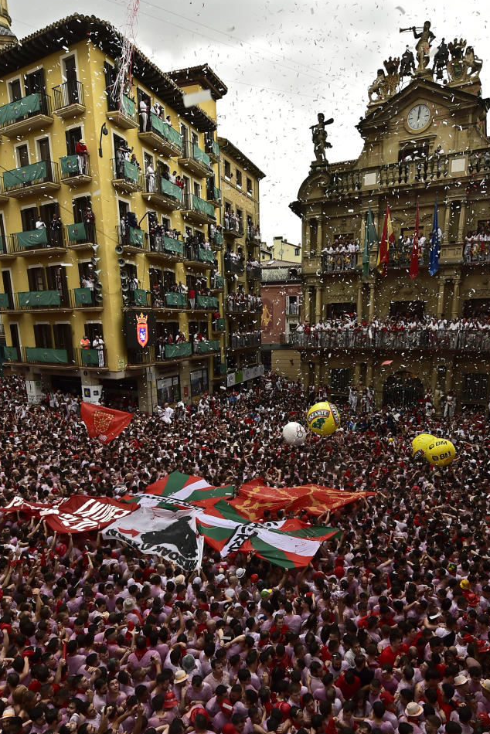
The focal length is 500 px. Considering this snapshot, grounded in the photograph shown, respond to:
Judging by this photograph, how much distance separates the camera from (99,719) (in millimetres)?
5164

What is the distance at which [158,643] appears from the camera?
20.4 feet

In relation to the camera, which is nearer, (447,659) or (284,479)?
(447,659)

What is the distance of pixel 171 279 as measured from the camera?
90.0ft

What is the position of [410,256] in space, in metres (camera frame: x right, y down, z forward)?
(8.29, -5.34, 25.80)

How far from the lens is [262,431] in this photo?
18187 mm

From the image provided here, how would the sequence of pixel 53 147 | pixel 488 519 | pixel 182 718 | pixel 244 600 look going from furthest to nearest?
pixel 53 147
pixel 488 519
pixel 244 600
pixel 182 718

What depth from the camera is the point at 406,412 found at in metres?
24.3

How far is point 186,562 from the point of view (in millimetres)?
8145

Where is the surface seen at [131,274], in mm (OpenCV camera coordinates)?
(-5054, -3992, 23643)

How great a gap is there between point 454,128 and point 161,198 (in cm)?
1441

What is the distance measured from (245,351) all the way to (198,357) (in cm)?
849

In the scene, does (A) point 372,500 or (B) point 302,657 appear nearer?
(B) point 302,657

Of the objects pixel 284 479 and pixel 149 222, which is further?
pixel 149 222

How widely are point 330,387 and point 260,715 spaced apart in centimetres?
2428

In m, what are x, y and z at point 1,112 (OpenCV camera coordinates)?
(-10.60, -10.89, 24.19)

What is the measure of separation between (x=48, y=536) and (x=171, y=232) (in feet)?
65.4

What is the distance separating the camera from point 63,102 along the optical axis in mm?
22598

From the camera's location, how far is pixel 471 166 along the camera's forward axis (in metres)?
24.8

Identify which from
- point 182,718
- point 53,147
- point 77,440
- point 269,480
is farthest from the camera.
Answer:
point 53,147

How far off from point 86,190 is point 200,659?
828 inches

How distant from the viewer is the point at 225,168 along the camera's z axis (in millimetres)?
35407

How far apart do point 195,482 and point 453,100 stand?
76.6 ft
